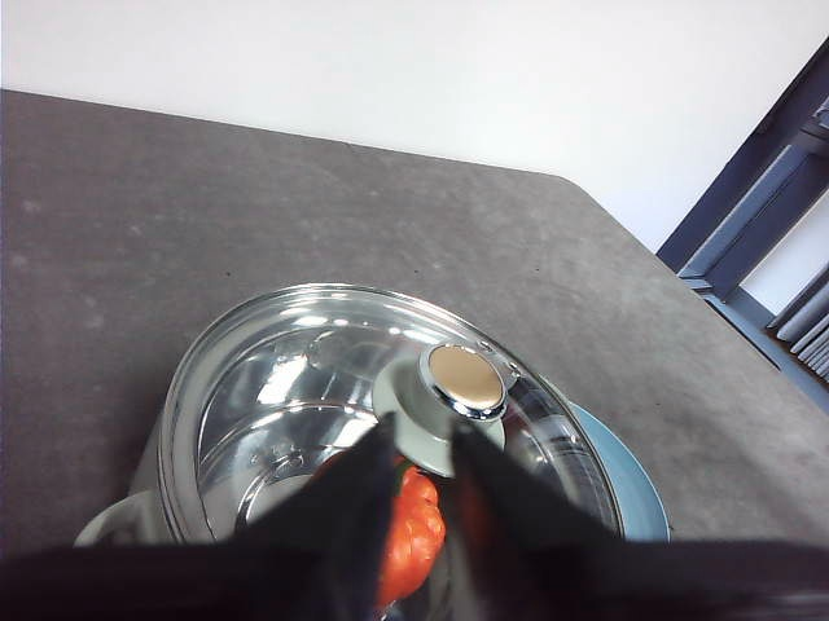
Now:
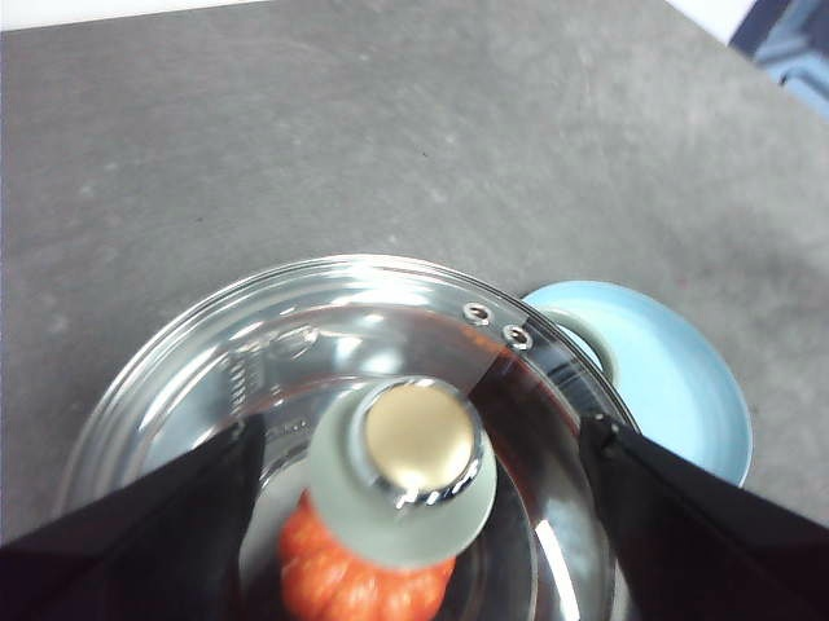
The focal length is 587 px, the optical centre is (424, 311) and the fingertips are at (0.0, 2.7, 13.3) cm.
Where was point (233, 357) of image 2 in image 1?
[283, 348]
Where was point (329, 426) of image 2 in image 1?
[390, 375]
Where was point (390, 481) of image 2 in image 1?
[449, 396]
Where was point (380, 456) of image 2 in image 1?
[440, 381]
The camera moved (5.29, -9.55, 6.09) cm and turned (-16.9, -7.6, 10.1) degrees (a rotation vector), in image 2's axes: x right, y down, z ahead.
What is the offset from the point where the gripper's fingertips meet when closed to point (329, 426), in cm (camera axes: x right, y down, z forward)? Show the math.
Same point in image 1: (390, 375)
Lens distortion: small
Corrected for the turn = (390, 375) rotated by (16.9, 7.6, -10.1) degrees = (465, 199)
Disparity in y = 199 − 426 = -227 px
Pixels from centre = 199 − 311 = -112 px
Depth = (focal length × move down − pixels from centre × move ahead) ÷ disparity = (587 × (-9.55) − (-112) × 6.09) ÷ (-227) = (-5605.85 − (-682.08)) ÷ (-227) = -4923.77 ÷ (-227) = 21.7 cm
Right of the camera = (x − centre x) × depth ÷ focal length = (329 − 424) × 21.7 ÷ 587 = -3.5 cm
Down from the camera = (y − centre y) × depth ÷ focal length = (426 − 311) × 21.7 ÷ 587 = 4.3 cm
Offset = (right, down, depth) − fingertips = (-3.5, 4.3, 21.7) − (0.0, 2.7, 13.3) = (-3.5, 1.6, 8.4) cm
Between the fingers? no
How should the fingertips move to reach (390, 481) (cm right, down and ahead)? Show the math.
Same point in image 1: (449, 396)
Lens distortion: small
Corrected for the turn = (449, 396) rotated by (16.9, 7.6, -10.1) degrees = (528, 209)
Disparity in y = 209 − 481 = -272 px
Pixels from centre = 209 − 311 = -102 px
Depth = (focal length × move down − pixels from centre × move ahead) ÷ disparity = (587 × (-9.55) − (-102) × 6.09) ÷ (-272) = (-5605.85 − (-621.18)) ÷ (-272) = -4984.67 ÷ (-272) = 18.3 cm
Right of the camera = (x − centre x) × depth ÷ focal length = (390 − 424) × 18.3 ÷ 587 = -1.1 cm
Down from the camera = (y − centre y) × depth ÷ focal length = (481 − 311) × 18.3 ÷ 587 = 5.3 cm
Offset = (right, down, depth) − fingertips = (-1.1, 5.3, 18.3) − (0.0, 2.7, 13.3) = (-1.1, 2.6, 5.0) cm
Between the fingers? no
